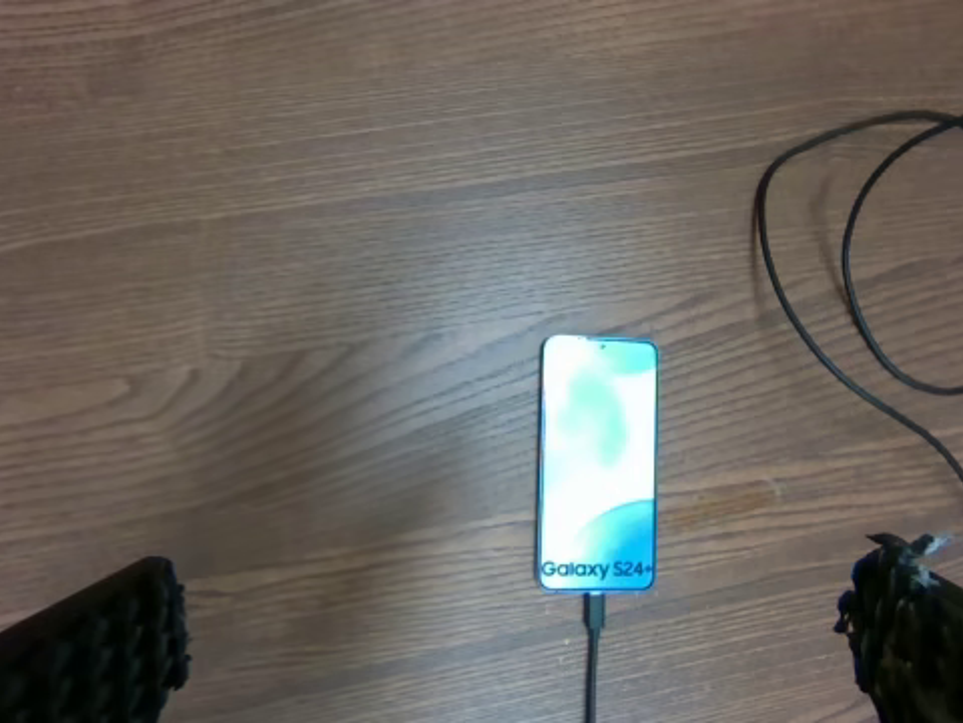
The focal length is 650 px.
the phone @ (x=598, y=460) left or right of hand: right
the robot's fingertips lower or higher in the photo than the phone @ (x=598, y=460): lower
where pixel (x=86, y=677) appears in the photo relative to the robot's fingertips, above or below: below
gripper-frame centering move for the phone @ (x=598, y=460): right 6.3 centimetres, down 16.4 centimetres
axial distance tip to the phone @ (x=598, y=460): 27.2 centimetres
